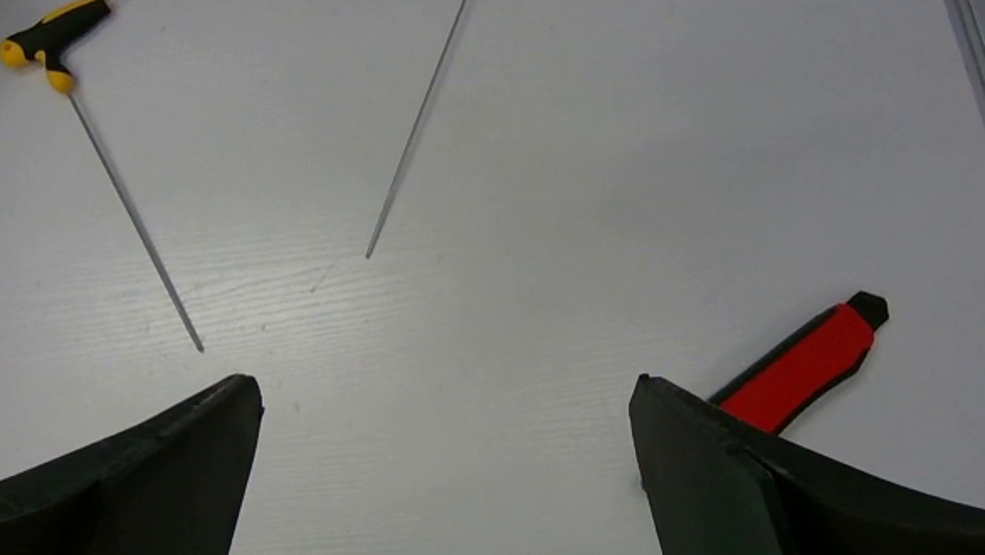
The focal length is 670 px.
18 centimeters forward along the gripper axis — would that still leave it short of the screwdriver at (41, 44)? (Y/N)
Y
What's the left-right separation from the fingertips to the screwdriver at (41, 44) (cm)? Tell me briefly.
26.2 centimeters left to line up with the screwdriver at (41, 44).
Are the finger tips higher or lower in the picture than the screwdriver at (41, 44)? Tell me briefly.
In the picture, the finger tips appear lower than the screwdriver at (41, 44).
